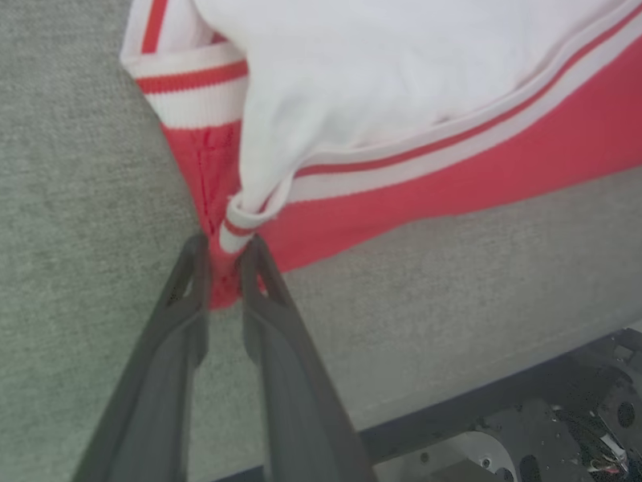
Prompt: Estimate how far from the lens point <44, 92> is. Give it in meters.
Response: 0.079 m

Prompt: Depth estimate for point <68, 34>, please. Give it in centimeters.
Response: 8.1 cm

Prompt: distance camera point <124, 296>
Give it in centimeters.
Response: 9.0 cm

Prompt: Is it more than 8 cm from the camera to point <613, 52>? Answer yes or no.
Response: yes

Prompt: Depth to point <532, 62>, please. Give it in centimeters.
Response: 12.8 cm

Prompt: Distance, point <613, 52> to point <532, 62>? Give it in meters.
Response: 0.031 m

